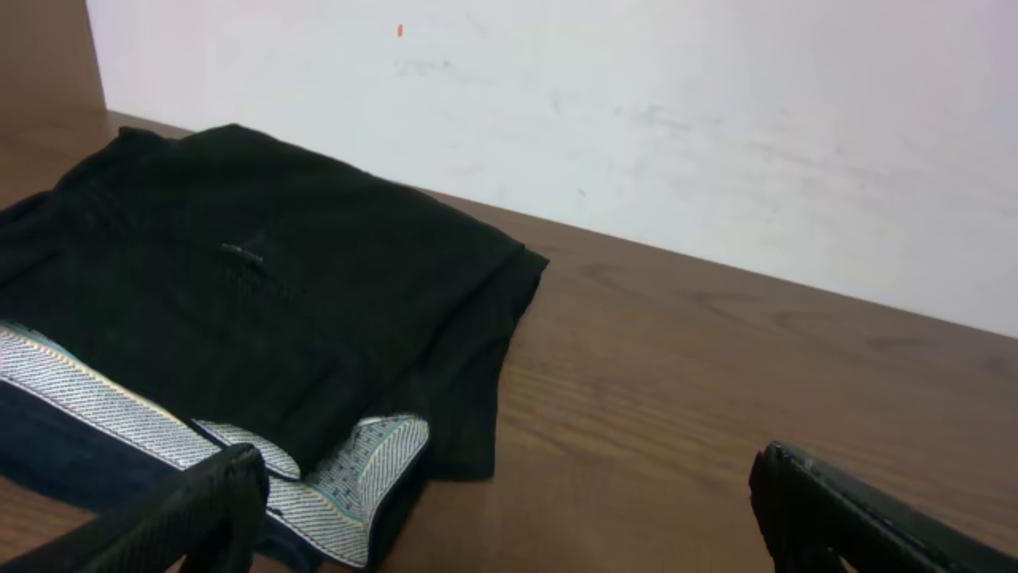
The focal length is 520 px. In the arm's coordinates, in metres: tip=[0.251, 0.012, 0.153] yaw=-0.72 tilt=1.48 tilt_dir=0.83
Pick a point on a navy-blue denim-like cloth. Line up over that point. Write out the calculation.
Navy-blue denim-like cloth: pixel (66, 460)
Going straight down, the gripper lands: below the picture
Error right in the picture ≈ -0.172 m
Error up in the picture ≈ 0.094 m
Picture right, in the arm's axes = (cos(yaw), sin(yaw)) = (cos(-0.72), sin(-0.72)) = (0.752, -0.659)
Picture up, in the arm's axes = (-sin(yaw), cos(yaw)) = (0.659, 0.752)
Move = error right × picture right + error up × picture up = -0.172 × (0.752, -0.659) + 0.094 × (0.659, 0.752) = (-0.067, 0.184) m
Goal = tip + move = (0.251, 0.012) + (-0.067, 0.184) = (0.184, 0.196) m
Distance to move = √((-0.067)² + 0.184²) = 0.196 m
Lined up before moving (within 0.02 m)? 0.196 ≥ 0.02, so no
